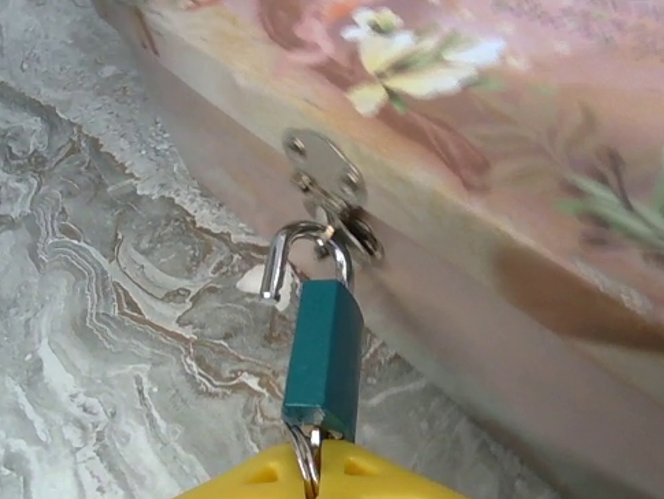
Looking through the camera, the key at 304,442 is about 0.083 m away.
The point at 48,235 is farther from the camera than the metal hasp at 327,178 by 0.106 m.
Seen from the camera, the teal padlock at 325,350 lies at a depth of 0.086 m.
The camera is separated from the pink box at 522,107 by 0.094 m.
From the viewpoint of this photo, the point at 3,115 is 0.279 m away.
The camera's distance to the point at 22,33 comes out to 0.333 m.
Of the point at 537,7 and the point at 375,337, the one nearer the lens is the point at 537,7.
